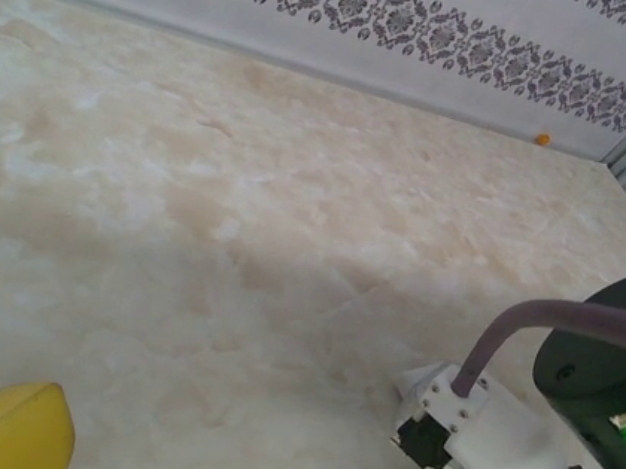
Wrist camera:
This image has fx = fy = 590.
Q: Guess how far point [212, 280] is from the lens.
A: Approx. 37.0 cm.
Q: Where along the depth axis is point [358, 289], counting from the camera?
A: Approx. 42.3 cm.
Q: I'd like to know which is nearer the camera: point [106, 130] or point [273, 9].
A: Point [106, 130].
Q: Give the depth of point [75, 176] relative to the camera.
A: Approx. 37.4 cm.
Q: dist point [273, 9] to point [75, 176]?
A: Approx. 29.0 cm.
Q: From this vantage point, how far off is point [149, 459]?
A: Approx. 28.7 cm.
Q: Please give distance of point [206, 297] from point [106, 130].
A: Approx. 14.4 cm.
